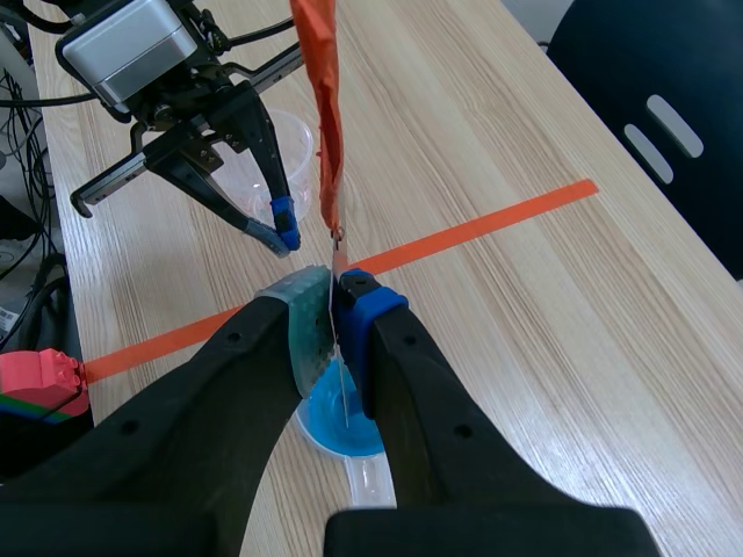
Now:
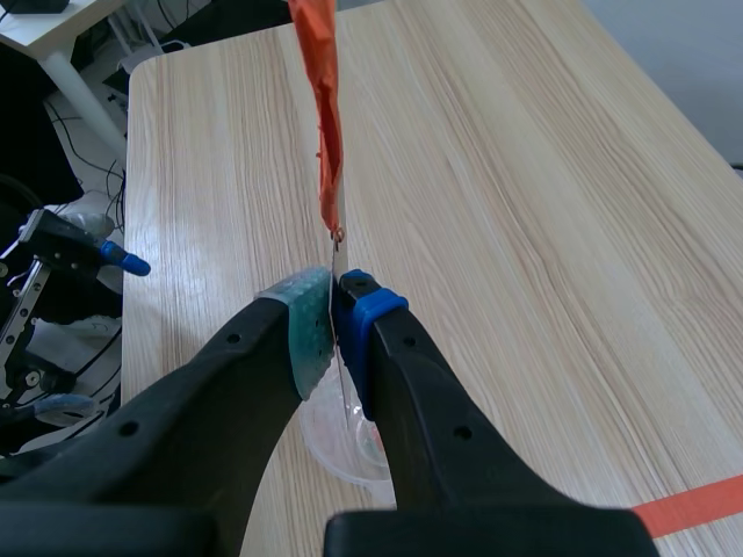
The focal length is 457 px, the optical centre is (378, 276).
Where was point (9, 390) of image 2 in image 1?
out of view
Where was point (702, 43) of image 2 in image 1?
out of view
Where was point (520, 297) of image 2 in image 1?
[373, 119]
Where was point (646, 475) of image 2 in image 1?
[457, 215]
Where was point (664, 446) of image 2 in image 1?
[469, 198]
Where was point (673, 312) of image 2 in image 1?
[480, 121]
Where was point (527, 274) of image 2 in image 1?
[378, 104]
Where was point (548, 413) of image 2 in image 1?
[393, 187]
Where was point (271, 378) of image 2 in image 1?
on the gripper
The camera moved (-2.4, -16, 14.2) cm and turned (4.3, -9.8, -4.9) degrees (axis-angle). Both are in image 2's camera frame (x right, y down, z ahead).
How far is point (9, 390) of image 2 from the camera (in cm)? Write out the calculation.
Match in image 1: out of view, so can't triangulate
Depth ≈ 32.2 cm
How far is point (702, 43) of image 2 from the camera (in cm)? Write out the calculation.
Match in image 1: out of view, so can't triangulate
Depth ≈ 76.0 cm
